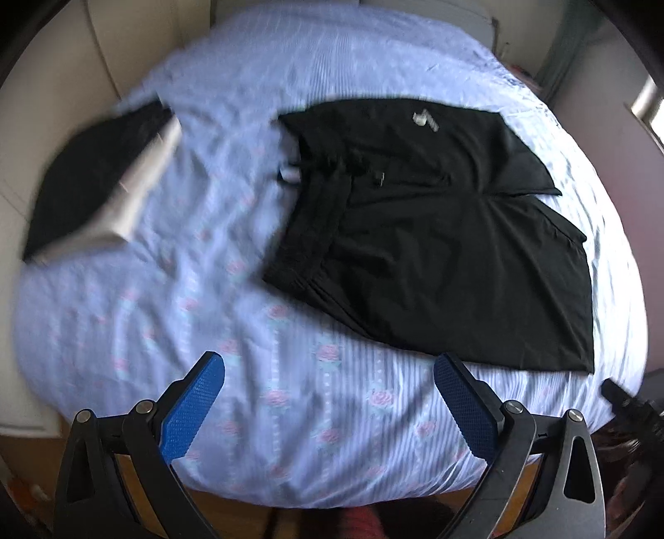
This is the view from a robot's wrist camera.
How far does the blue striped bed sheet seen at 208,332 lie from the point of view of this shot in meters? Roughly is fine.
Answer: Its depth is about 0.24 m.
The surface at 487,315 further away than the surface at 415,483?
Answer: Yes.
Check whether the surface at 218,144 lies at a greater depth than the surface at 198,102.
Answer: No.
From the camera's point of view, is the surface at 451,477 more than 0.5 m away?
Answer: No.
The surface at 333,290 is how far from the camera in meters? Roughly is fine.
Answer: Estimated at 0.26 m.
